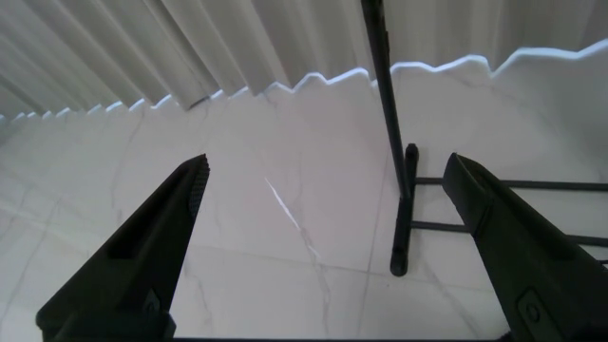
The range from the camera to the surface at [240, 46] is 1.28 m.
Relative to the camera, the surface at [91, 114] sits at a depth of 1.89 m.
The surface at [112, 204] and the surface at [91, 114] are 0.89 m apart.
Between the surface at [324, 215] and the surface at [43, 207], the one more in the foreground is the surface at [324, 215].
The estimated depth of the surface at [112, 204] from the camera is 1.32 m.
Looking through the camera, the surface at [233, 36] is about 1.24 m away.
